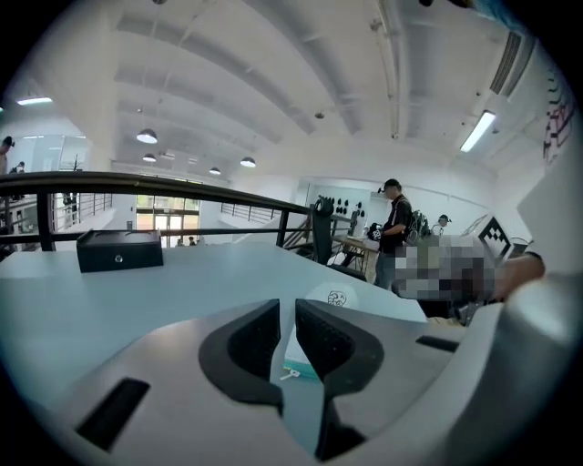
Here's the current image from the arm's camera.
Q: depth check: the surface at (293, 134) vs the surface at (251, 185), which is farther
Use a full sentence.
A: Ranking the surface at (293, 134) and the surface at (251, 185) by depth, the farther comes out as the surface at (251, 185).
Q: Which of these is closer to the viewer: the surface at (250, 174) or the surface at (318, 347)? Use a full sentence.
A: Between the surface at (250, 174) and the surface at (318, 347), the lens is nearest to the surface at (318, 347).
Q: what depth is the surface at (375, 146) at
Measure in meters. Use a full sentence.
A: The distance between the lens and the surface at (375, 146) is 3.25 meters.
